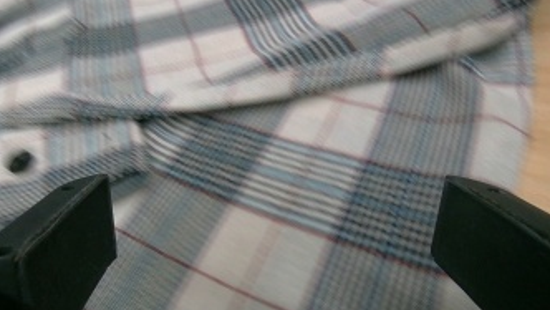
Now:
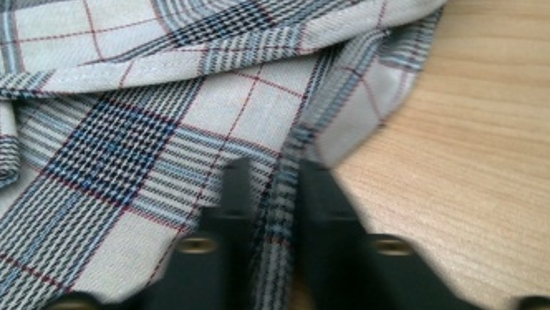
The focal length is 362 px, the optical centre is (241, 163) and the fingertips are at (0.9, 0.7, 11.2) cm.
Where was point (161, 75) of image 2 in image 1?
[261, 95]
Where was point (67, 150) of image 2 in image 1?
[180, 157]
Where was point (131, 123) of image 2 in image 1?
[232, 136]
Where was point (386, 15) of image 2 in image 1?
[455, 43]
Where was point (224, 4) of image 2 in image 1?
[310, 36]
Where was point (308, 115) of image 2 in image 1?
[397, 129]
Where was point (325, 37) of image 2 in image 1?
[403, 63]
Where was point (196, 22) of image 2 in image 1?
[288, 51]
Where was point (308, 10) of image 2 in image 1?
[387, 39]
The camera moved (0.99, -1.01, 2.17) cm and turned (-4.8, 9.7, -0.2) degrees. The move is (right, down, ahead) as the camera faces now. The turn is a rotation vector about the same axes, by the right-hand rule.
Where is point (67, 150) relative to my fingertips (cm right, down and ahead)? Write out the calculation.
Same point in image 1: (180, 157)
Lens distortion: small
With the camera's turn undone = (180, 157) rotated by (4.8, -9.7, 0.2) degrees = (114, 125)
Shift in x = 114 - 67 = 47 px
Pixels from centre = 114 - 241 = -127 px
Depth = (focal length · move right - pixels from centre · move ahead) / shift = (362 · 0.99 - (-127) · 2.17) / 47 = (358.38 - (-275.59)) / 47 = 633.97 / 47 = 13.5 cm
Right of the camera = (x - centre x) · depth / focal length = (67 - 241) · 13.5 / 362 = -6.5 cm
Down from the camera = (y - centre y) · depth / focal length = (150 - 163) · 13.5 / 362 = -0.5 cm
From the fingertips = (right, down, depth) - fingertips = (-6.5, -0.5, 13.5) - (0.9, 0.7, 11.2) = (-7.4, -1.2, 2.3) cm
Would closing now pinch that exact spot? no
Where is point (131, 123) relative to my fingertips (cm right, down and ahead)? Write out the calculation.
Same point in image 1: (232, 136)
Lens distortion: small
With the camera's turn undone = (232, 136) rotated by (4.8, -9.7, 0.2) degrees = (170, 104)
Shift in x = 170 - 131 = 39 px
Pixels from centre = 170 - 241 = -71 px
Depth = (focal length · move right - pixels from centre · move ahead) / shift = (362 · 0.99 - (-71) · 2.17) / 39 = (358.38 - (-154.07)) / 39 = 512.45 / 39 = 13.1 cm
Right of the camera = (x - centre x) · depth / focal length = (131 - 241) · 13.1 / 362 = -4.0 cm
Down from the camera = (y - centre y) · depth / focal length = (123 - 163) · 13.1 / 362 = -1.4 cm
From the fingertips = (right, down, depth) - fingertips = (-4.0, -1.4, 13.1) - (0.9, 0.7, 11.2) = (-4.9, -2.1, 1.9) cm
Would closing now pinch that exact spot? no
